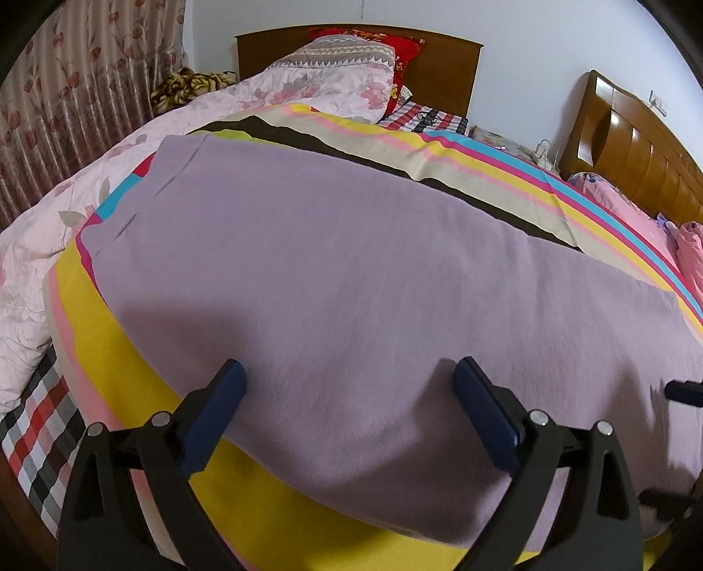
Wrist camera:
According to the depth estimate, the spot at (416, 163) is 26.8 cm from the camera.
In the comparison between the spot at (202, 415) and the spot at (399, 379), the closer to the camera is the spot at (202, 415).
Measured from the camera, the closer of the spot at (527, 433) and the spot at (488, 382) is the spot at (527, 433).
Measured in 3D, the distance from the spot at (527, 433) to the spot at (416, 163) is 27.6 cm.
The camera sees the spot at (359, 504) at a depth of 7.9 cm.
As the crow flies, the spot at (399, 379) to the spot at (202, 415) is 7.6 cm.
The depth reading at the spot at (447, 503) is 7.7 cm.
